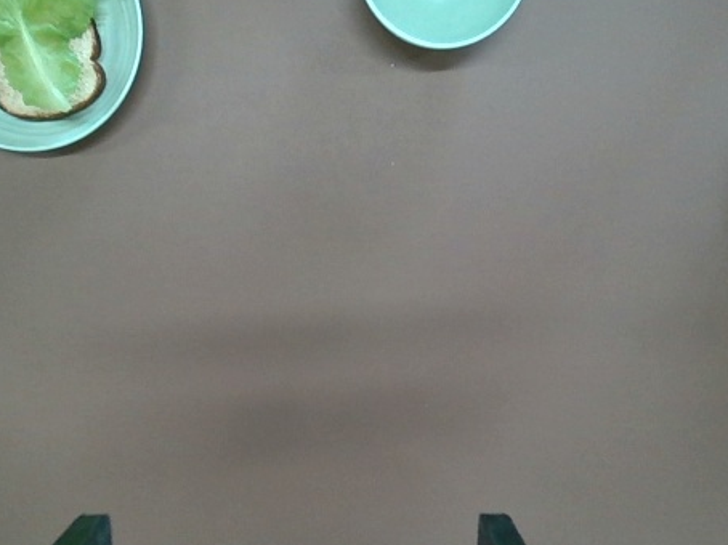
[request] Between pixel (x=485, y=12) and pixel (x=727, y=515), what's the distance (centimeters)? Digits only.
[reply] 52.1
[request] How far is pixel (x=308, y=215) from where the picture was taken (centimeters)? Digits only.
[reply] 54.6
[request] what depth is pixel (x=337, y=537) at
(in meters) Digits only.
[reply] 0.586
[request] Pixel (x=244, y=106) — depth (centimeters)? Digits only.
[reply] 53.3
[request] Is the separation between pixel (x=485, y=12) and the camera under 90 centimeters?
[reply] Yep
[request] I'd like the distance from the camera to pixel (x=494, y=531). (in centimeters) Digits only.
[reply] 13.7
